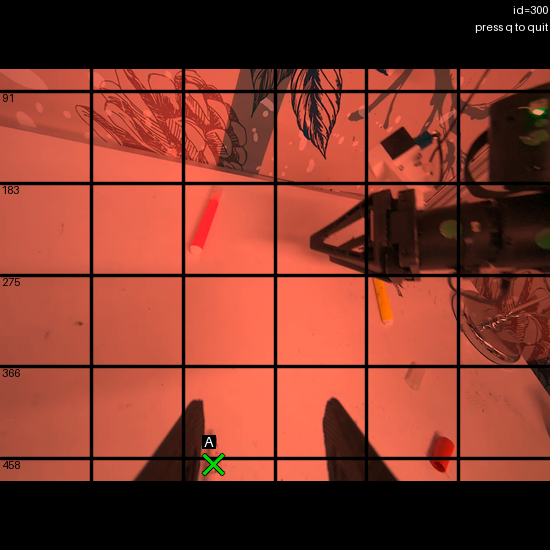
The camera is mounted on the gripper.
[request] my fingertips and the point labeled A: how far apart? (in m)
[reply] The gap is 0.162 metres.
